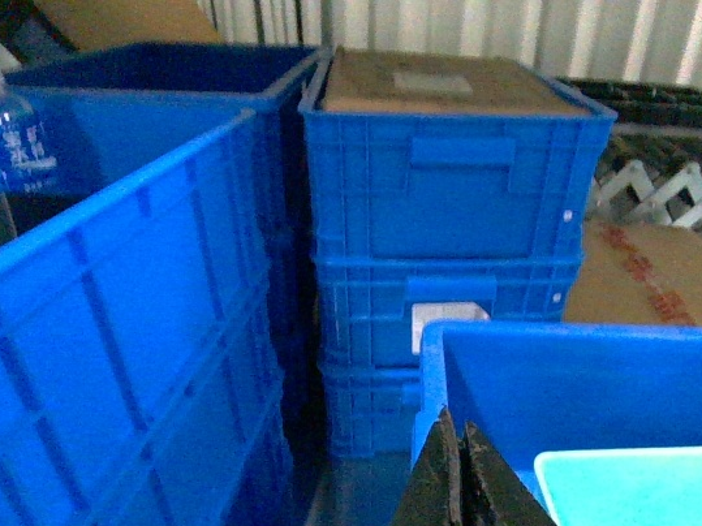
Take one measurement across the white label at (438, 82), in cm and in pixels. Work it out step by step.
Actual size ≈ 9.3 cm
Edges: (394, 80), (469, 85)
Size in the image = √((469 - 394)² + (85 - 80)²) = 75 px
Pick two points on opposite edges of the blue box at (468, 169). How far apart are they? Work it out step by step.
Actual size ≈ 29.7 cm
Edges: (309, 159), (591, 178)
Size in the image = √((591 - 309)² + (178 - 159)²) = 283 px
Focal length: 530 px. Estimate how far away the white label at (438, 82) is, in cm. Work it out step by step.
Depth = focal length × actual size / size in the image = 530 × 9.3 / 75 = 65.7 cm
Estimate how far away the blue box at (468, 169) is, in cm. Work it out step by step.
Depth = focal length × actual size / size in the image = 530 × 29.7 / 283 = 55.6 cm
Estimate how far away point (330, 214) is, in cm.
55.7
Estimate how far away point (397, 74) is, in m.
0.688
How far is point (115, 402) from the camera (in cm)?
31.1
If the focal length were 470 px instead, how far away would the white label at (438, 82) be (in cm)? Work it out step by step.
Depth = focal length × actual size / size in the image = 470 × 9.3 / 75 = 58.3 cm
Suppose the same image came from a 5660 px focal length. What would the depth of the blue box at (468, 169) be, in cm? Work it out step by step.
Depth = focal length × actual size / size in the image = 5660 × 29.7 / 283 = 594.0 cm
